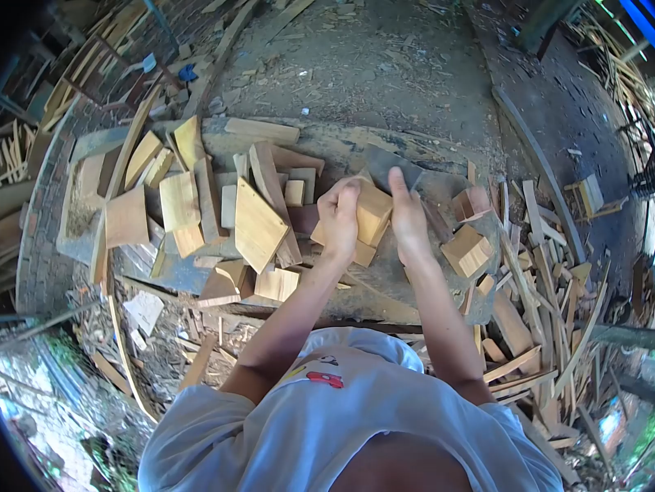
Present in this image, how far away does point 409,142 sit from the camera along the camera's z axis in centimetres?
77.3

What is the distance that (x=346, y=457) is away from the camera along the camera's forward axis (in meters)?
0.142

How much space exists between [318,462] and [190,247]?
641 millimetres

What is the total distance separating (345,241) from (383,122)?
1.384 m

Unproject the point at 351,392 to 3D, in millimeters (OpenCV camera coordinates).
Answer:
(20, 142, 214)

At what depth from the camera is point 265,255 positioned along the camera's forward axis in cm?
56.7

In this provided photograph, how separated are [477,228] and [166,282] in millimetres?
998

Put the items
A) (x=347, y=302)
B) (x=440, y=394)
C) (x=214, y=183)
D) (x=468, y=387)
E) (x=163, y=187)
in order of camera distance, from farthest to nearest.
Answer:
1. (x=347, y=302)
2. (x=214, y=183)
3. (x=163, y=187)
4. (x=468, y=387)
5. (x=440, y=394)

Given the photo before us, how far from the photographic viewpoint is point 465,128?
56.11 inches

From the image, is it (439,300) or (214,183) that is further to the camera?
(214,183)

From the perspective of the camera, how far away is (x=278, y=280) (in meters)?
0.716

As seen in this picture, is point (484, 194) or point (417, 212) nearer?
point (417, 212)

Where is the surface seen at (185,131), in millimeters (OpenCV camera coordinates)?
(-547, -430, 775)

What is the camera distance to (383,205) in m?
0.310

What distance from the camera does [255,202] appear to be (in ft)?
1.867

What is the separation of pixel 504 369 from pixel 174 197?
1.562 m

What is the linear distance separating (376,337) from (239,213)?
1.384 ft

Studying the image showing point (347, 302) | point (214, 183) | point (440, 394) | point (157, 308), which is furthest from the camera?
point (157, 308)

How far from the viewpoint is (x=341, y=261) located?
0.332 meters

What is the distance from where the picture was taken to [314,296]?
1.088 feet

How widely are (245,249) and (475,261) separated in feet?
1.776

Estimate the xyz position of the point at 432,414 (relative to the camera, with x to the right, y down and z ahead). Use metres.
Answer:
(0.094, 0.158, 0.181)
